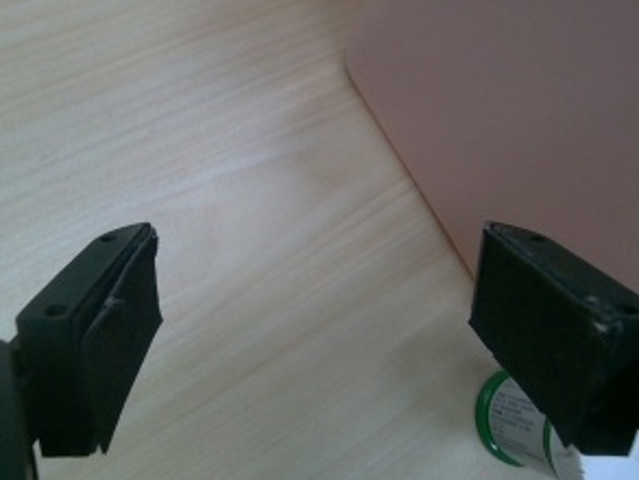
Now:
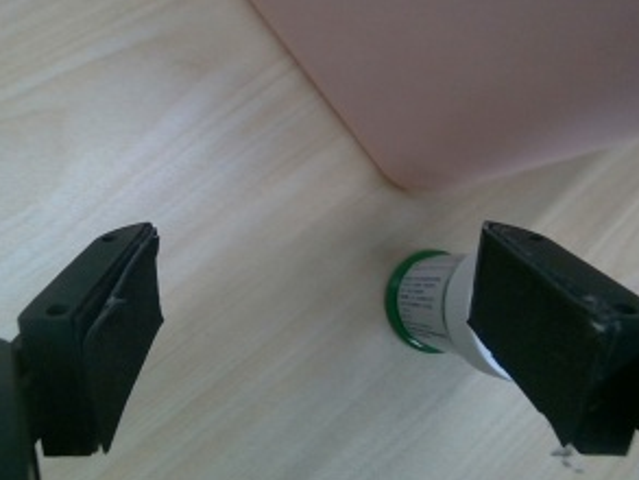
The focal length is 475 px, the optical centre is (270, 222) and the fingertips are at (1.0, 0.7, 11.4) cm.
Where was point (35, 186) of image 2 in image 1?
[186, 274]
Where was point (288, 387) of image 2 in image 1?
[385, 479]
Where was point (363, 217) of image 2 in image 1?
[459, 330]
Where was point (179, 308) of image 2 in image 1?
[296, 397]
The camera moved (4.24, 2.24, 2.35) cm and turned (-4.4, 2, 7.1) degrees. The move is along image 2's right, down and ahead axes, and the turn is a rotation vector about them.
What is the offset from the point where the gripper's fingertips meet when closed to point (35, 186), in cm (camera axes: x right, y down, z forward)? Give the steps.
Same point in image 1: (186, 274)
Lens distortion: small
Corrected for the turn = (186, 274) rotated by (4.4, -2, -7.1) degrees = (174, 249)
Shift in x = 174 - 35 = 139 px
Pixels from centre = 174 - 270 = -96 px
Depth = (focal length * move right - pixels from centre * move ahead) / shift = (475 * 4.24 - (-96) * 2.35) / 139 = (2014 - (-225.6)) / 139 = 2239.6 / 139 = 16.1 cm
Right of the camera = (x - centre x) * depth / focal length = (35 - 270) * 16.1 / 475 = -8.0 cm
Down from the camera = (y - centre y) * depth / focal length = (186 - 222) * 16.1 / 475 = -1.2 cm
Offset = (right, down, depth) - fingertips = (-8.0, -1.2, 16.1) - (1.0, 0.7, 11.4) = (-9.0, -1.9, 4.7) cm
Would the fingertips close on that exact spot? no
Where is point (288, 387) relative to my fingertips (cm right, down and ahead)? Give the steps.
Same point in image 1: (385, 479)
Lens distortion: small
Corrected for the turn = (385, 479) rotated by (4.4, -2, -7.1) degrees = (391, 418)
Shift in x = 391 - 288 = 103 px
Pixels from centre = 391 - 270 = 121 px
Depth = (focal length * move right - pixels from centre * move ahead) / shift = (475 * 4.24 - 121 * 2.35) / 103 = (2014 - 284.35) / 103 = 1729.65 / 103 = 16.8 cm
Right of the camera = (x - centre x) * depth / focal length = (288 - 270) * 16.8 / 475 = 0.6 cm
Down from the camera = (y - centre y) * depth / focal length = (387 - 222) * 16.8 / 475 = 5.8 cm
Offset = (right, down, depth) - fingertips = (0.6, 5.8, 16.8) - (1.0, 0.7, 11.4) = (-0.4, 5.1, 5.4) cm
Would the fingertips close on that exact spot? no
